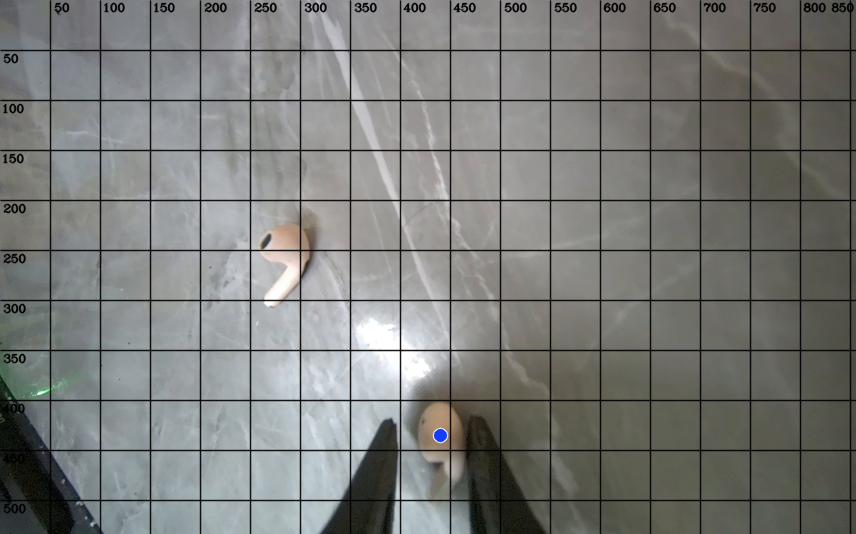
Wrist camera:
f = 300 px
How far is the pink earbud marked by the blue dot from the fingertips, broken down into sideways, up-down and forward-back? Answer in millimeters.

Right by 4 mm, up by 4 mm and back by 2 mm

